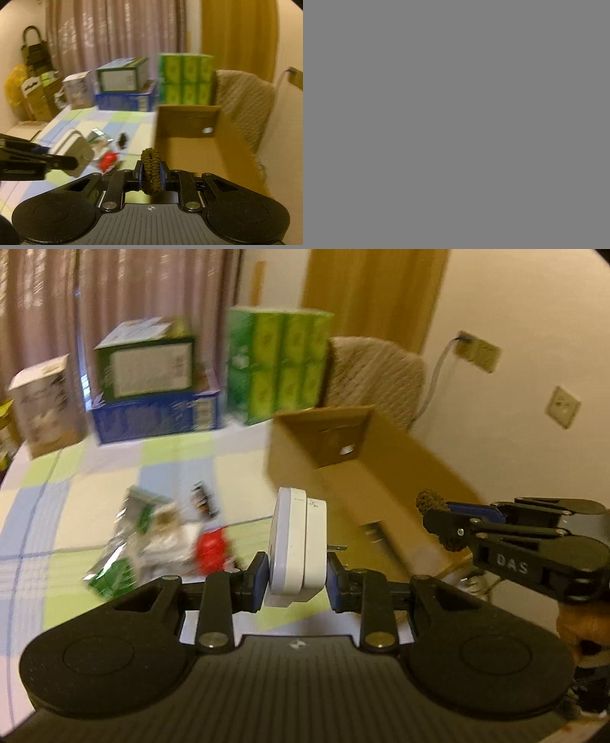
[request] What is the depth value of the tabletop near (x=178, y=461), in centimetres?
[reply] 51.3
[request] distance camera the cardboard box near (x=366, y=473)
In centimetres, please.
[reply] 57.6
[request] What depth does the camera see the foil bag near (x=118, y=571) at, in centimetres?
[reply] 29.4
